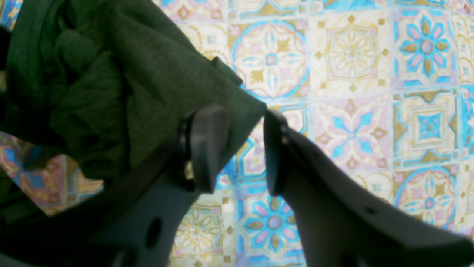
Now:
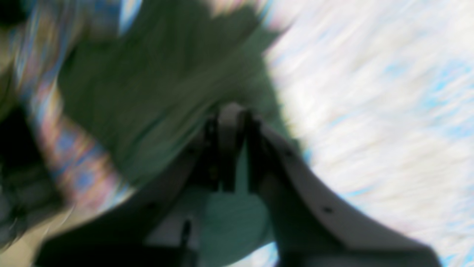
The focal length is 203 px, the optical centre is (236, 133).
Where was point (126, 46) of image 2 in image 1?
[28, 39]
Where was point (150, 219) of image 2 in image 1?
on the gripper
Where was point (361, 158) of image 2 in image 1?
[285, 62]
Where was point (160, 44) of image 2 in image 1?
[56, 26]
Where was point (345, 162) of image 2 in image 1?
[271, 71]
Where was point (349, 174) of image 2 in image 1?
[280, 81]
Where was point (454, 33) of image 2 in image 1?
out of view
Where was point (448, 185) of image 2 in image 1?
[378, 57]
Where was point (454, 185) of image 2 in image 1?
[384, 55]
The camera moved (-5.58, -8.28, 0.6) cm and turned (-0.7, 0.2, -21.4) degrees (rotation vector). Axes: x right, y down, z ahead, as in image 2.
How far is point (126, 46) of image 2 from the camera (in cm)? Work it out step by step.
In image 1: (28, 39)
Lens distortion: too large to triangulate
Depth by eye ~ 18.7 cm
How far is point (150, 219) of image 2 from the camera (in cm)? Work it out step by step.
In image 1: it moves with the camera, so can't triangulate
Depth by eye ~ 5.1 cm
